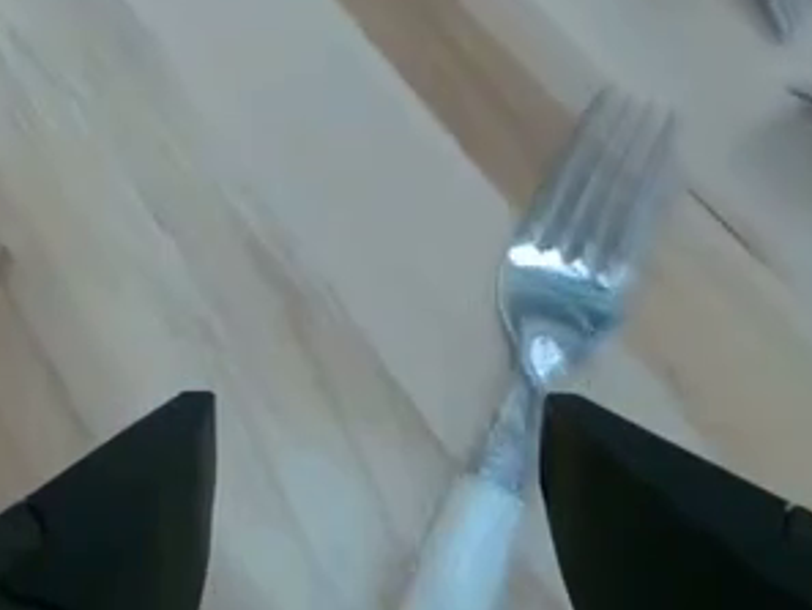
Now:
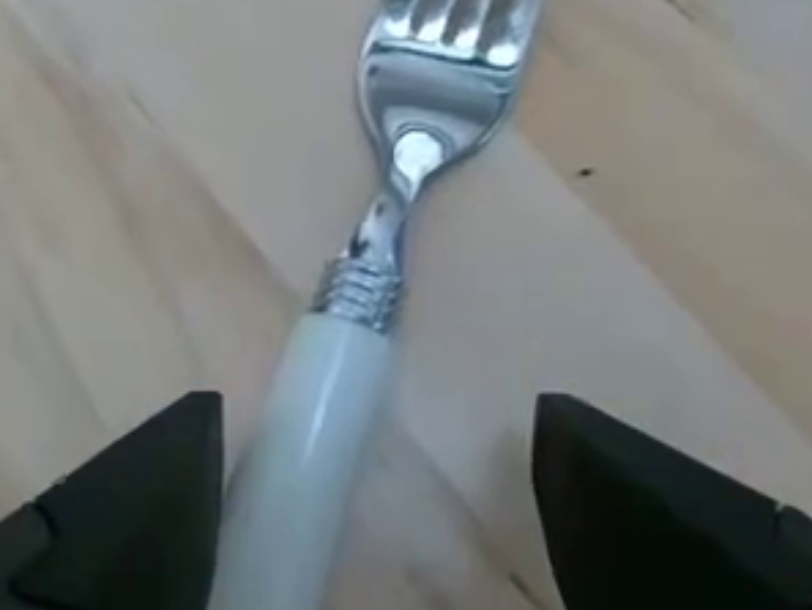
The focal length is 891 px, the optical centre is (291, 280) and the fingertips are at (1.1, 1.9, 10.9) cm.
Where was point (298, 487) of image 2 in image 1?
out of view
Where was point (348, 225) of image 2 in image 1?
[491, 404]
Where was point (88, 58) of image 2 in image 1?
[299, 258]
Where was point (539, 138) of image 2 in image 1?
[638, 346]
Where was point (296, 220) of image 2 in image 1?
[452, 397]
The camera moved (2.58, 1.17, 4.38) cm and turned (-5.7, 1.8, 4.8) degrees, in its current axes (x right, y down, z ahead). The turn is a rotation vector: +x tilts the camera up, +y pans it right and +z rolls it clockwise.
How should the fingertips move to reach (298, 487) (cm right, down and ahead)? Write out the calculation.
In image 1: out of view, so can't triangulate
Depth ≈ 11.2 cm
Right of the camera = (x - centre x) * depth / focal length = (298 - 291) * 11.2 / 891 = 0.1 cm
Down from the camera = (y - centre y) * depth / focal length = (487 - 280) * 11.2 / 891 = 2.6 cm
From the fingertips = (right, down, depth) - fingertips = (0.1, 2.6, 11.2) - (1.1, 1.9, 10.9) = (-1.0, 0.7, 0.3) cm
Between the fingers? yes
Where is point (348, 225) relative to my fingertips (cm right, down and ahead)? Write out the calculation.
In image 1: (491, 404)
Lens distortion: small
Corrected for the turn = (491, 404) rotated by (5.7, -1.8, -4.8) degrees = (466, 298)
Shift in x = 466 - 348 = 118 px
Pixels from centre = 466 - 291 = 175 px
Depth = (focal length * move right - pixels from centre * move ahead) / shift = (891 * 2.58 - 175 * 4.38) / 118 = (2298.78 - 766.5) / 118 = 1532.28 / 118 = 13.0 cm
Right of the camera = (x - centre x) * depth / focal length = (348 - 291) * 13.0 / 891 = 0.8 cm
Down from the camera = (y - centre y) * depth / focal length = (225 - 280) * 13.0 / 891 = -0.8 cm
From the fingertips = (right, down, depth) - fingertips = (0.8, -0.8, 13.0) - (1.1, 1.9, 10.9) = (-0.3, -2.7, 2.1) cm
Between the fingers? no
